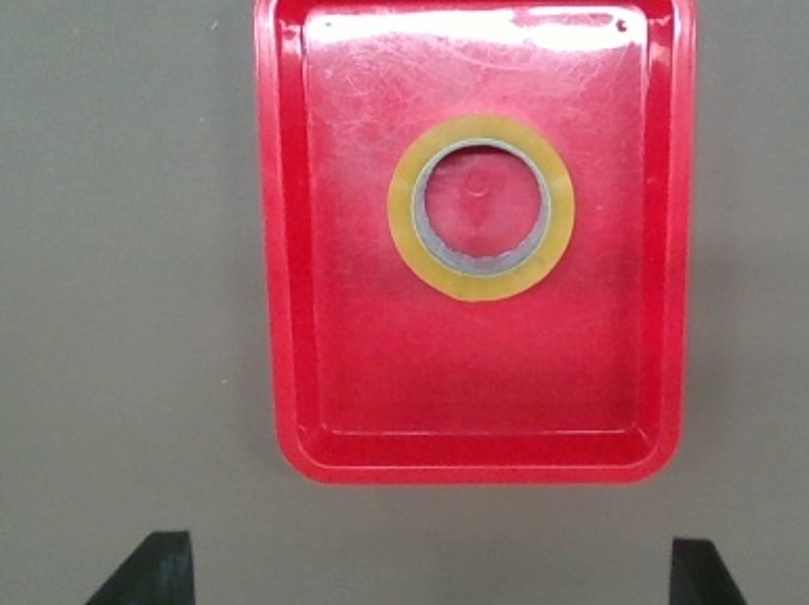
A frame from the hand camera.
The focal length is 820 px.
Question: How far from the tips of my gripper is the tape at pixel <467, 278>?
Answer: Around 33 cm to the tape at pixel <467, 278>.

